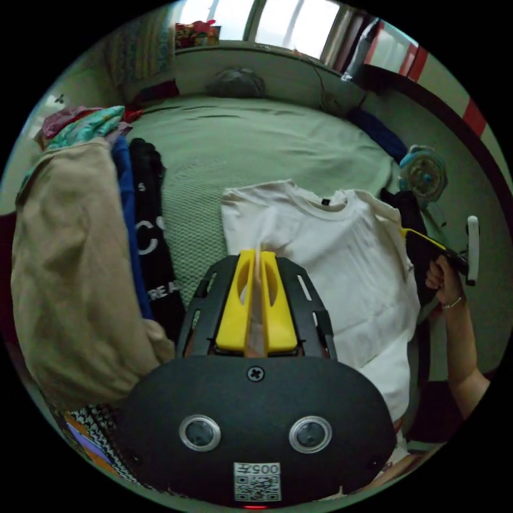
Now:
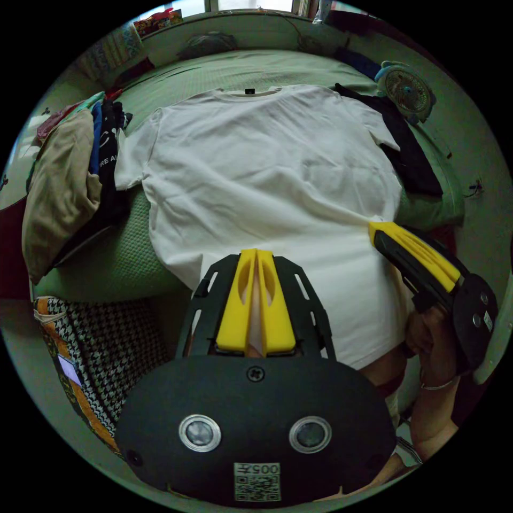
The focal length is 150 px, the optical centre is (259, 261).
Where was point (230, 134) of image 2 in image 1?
[320, 276]
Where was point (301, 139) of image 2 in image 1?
[370, 283]
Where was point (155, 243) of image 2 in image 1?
hidden
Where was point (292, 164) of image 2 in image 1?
[366, 317]
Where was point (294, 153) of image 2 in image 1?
[367, 303]
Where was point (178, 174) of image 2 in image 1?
hidden
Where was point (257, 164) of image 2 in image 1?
[345, 320]
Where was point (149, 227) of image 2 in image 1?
hidden
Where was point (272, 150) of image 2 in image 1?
[354, 301]
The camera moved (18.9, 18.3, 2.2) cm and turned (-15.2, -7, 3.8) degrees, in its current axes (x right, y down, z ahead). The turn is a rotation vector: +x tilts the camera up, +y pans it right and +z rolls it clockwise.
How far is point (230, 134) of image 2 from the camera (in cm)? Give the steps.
In image 1: (320, 276)
Lens distortion: too large to triangulate
Estimated depth ≈ 21.3 cm
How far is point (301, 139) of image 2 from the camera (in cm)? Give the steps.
In image 1: (370, 283)
Lens distortion: too large to triangulate
Estimated depth ≈ 21.2 cm
